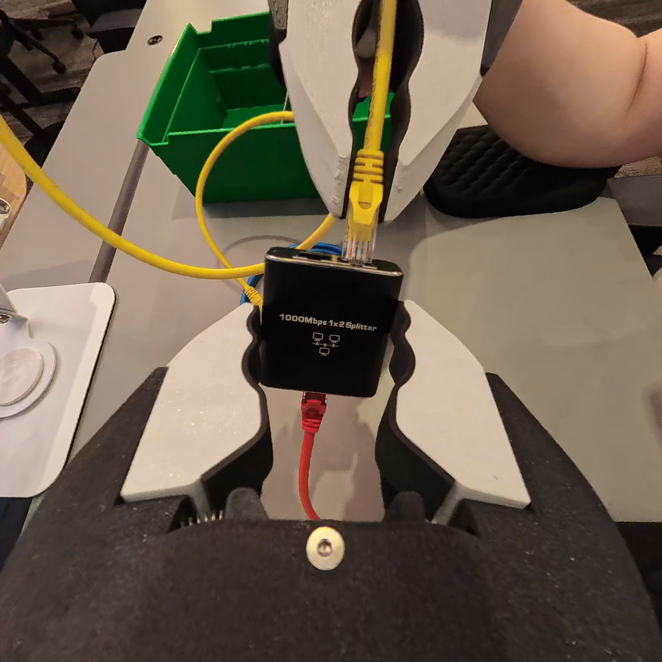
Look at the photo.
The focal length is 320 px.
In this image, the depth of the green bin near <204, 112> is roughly 419 millimeters.
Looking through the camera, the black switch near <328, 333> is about 127 millimeters away.
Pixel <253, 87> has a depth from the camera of 444 millimeters.
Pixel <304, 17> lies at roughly 97 millimeters from the camera.
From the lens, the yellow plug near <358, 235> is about 113 millimeters away.
